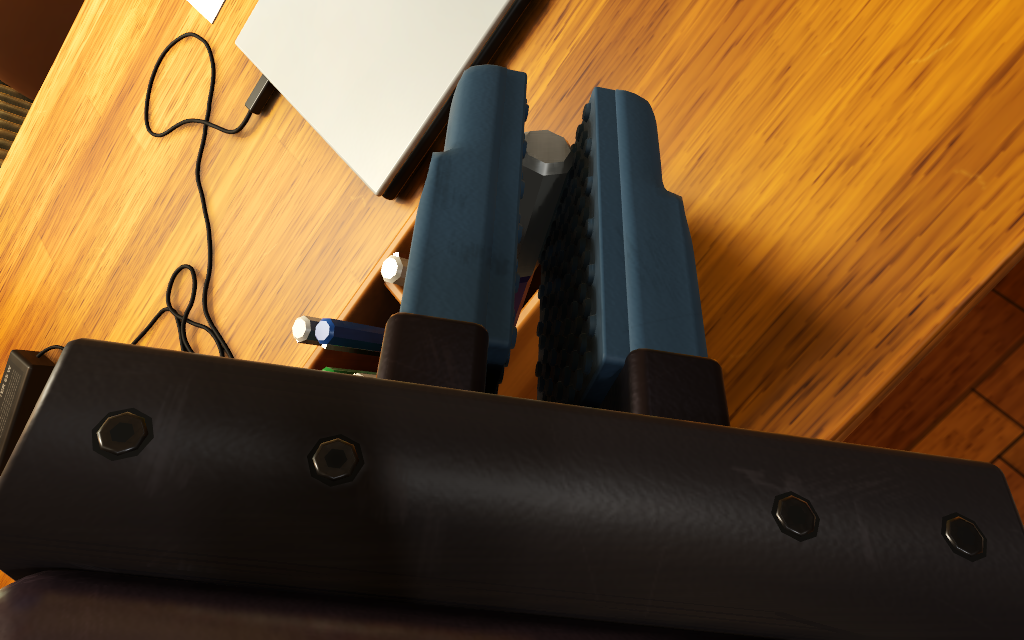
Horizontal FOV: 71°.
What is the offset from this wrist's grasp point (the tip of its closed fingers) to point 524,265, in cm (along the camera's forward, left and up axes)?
(0.7, 0.2, -1.7)

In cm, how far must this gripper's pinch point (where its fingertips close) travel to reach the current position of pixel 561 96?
29.7

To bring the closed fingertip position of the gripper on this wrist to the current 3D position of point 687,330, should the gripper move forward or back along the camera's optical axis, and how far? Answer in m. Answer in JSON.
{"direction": "back", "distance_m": 0.041}

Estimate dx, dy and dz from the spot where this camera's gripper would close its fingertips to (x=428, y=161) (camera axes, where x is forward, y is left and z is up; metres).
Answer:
(0.326, 0.057, 0.073)

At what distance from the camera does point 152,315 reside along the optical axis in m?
0.59

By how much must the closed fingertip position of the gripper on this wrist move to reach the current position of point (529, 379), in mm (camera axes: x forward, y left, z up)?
(182, -3, -53)

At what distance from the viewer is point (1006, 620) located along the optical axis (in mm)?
66

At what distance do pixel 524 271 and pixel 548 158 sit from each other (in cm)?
2.7

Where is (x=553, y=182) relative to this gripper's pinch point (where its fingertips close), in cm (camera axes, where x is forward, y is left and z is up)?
(-1.0, -0.3, -0.5)

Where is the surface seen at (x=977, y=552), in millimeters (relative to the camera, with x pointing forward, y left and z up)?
(70, -45, -23)

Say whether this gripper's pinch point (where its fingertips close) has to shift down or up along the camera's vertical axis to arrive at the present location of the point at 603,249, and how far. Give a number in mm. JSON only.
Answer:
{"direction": "down", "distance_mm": 18}

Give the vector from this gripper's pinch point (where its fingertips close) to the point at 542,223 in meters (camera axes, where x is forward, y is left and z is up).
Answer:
(-0.002, -0.001, -0.011)

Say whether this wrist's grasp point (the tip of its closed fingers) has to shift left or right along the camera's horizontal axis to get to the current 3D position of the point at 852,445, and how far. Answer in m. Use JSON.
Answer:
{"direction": "right", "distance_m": 0.031}

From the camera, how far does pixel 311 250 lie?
19.75 inches

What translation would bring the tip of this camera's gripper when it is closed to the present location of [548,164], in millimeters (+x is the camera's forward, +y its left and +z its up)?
(-12, -2, -3)

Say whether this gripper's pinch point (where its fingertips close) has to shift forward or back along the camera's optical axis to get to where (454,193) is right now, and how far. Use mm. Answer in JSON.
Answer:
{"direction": "back", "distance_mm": 35}

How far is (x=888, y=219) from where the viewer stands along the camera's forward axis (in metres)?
0.31

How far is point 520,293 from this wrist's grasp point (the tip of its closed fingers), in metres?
0.03
